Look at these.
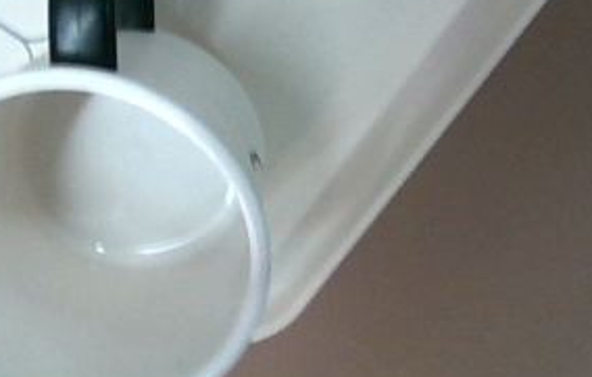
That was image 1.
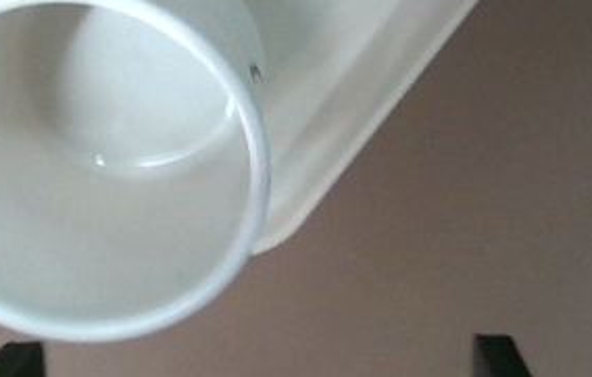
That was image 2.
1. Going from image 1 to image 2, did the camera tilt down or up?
down
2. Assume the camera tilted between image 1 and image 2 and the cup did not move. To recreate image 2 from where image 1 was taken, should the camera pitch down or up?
down
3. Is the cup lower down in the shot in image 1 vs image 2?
yes
